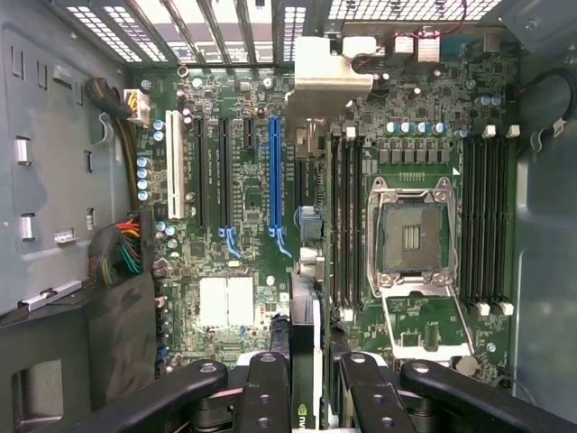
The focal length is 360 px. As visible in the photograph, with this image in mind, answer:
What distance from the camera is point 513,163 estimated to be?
0.302 m

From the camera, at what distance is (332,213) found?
299mm

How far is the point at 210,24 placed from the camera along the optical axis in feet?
0.723

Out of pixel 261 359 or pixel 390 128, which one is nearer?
pixel 261 359

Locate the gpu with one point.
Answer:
(306,316)

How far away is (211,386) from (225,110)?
9.64 inches

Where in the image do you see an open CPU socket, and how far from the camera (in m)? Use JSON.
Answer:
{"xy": [410, 235], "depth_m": 0.302}

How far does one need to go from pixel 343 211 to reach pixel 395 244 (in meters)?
0.053

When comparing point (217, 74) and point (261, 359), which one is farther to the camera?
point (217, 74)

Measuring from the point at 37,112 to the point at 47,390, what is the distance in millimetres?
143

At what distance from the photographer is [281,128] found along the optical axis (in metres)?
0.294

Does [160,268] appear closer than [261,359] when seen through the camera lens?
No

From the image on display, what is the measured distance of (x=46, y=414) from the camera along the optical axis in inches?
6.87

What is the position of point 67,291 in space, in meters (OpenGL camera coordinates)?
(-0.128, -0.041, -0.204)

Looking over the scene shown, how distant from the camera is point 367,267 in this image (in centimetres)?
30.4

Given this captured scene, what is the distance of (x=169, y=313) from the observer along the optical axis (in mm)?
304

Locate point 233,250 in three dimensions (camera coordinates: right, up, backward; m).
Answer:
(-0.044, -0.024, -0.286)

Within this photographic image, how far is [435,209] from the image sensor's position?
11.82 inches

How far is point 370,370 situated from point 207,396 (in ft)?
0.146
